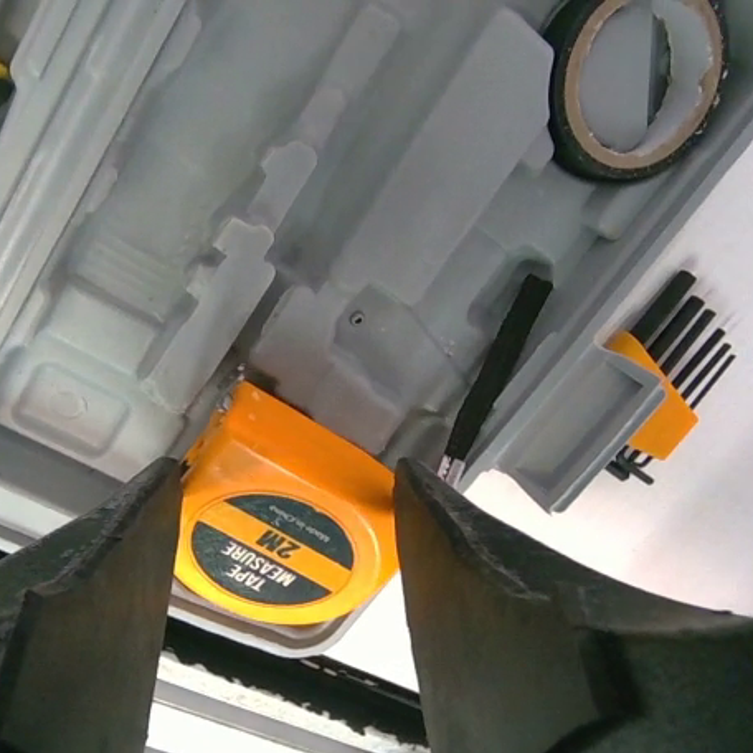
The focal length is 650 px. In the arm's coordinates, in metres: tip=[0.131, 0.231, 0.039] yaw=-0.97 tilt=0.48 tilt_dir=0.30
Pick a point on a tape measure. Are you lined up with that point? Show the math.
Tape measure: at (283, 537)
Where the gripper would land: (286, 468)
Gap right in the image ≈ -0.001 m
Gap up in the image ≈ -0.019 m
Image right, in the arm's axes = (cos(yaw), sin(yaw)) = (cos(-0.97), sin(-0.97)) = (0.565, -0.825)
Image up, in the arm's axes = (-sin(yaw), cos(yaw)) = (0.825, 0.565)
Move = gap right · image right + gap up · image up = -0.001 · (0.565, -0.825) + (-0.019) · (0.825, 0.565) = (-0.016, -0.010) m
Goal = tip + move = (0.131, 0.231) + (-0.016, -0.010) = (0.115, 0.221) m
Distance to move = √((-0.016)² + (-0.010)²) = 0.019 m
Lined up (within 0.02 m)? 0.019 < 0.02, so yes
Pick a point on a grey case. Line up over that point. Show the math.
Grey case: at (306, 215)
Where the gripper would land: (286, 468)
Gap right in the image ≈ 0.007 m
Gap up in the image ≈ 0.055 m
Image right, in the arm's axes = (cos(yaw), sin(yaw)) = (cos(-0.97), sin(-0.97)) = (0.565, -0.825)
Image up, in the arm's axes = (-sin(yaw), cos(yaw)) = (0.825, 0.565)
Move = gap right · image right + gap up · image up = 0.007 · (0.565, -0.825) + 0.055 · (0.825, 0.565) = (0.049, 0.025) m
Goal = tip + move = (0.131, 0.231) + (0.049, 0.025) = (0.180, 0.256) m
Distance to move = √(0.049² + 0.025²) = 0.055 m
Lined up before moving (within 0.02 m)? 0.055 ≥ 0.02, so no
